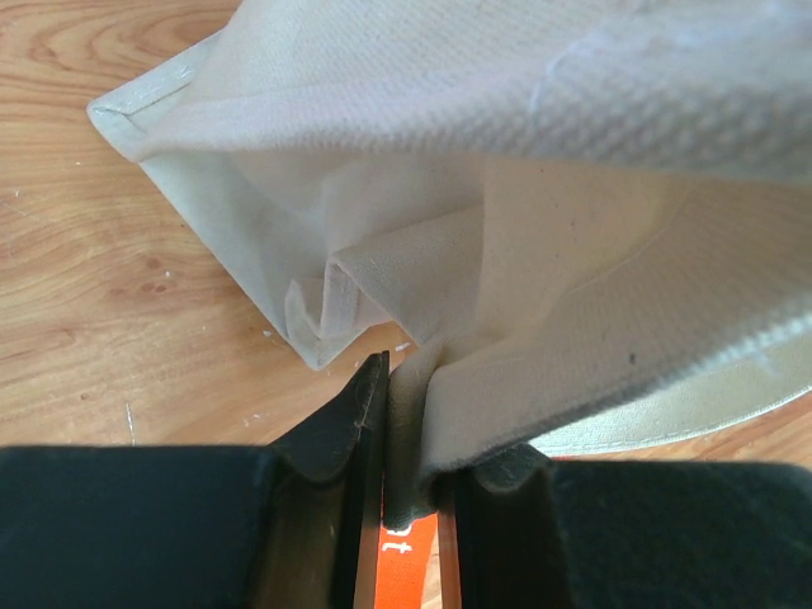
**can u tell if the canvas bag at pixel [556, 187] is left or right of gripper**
right

